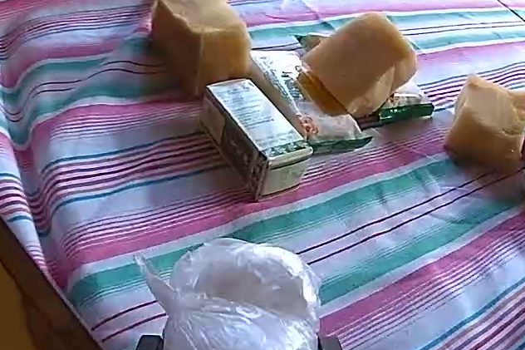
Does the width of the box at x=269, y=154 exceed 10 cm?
Nope

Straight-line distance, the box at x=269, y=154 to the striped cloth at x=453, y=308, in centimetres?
13.0 cm

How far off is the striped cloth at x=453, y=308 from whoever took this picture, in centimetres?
25.6 cm

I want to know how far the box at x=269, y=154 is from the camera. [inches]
10.5 in

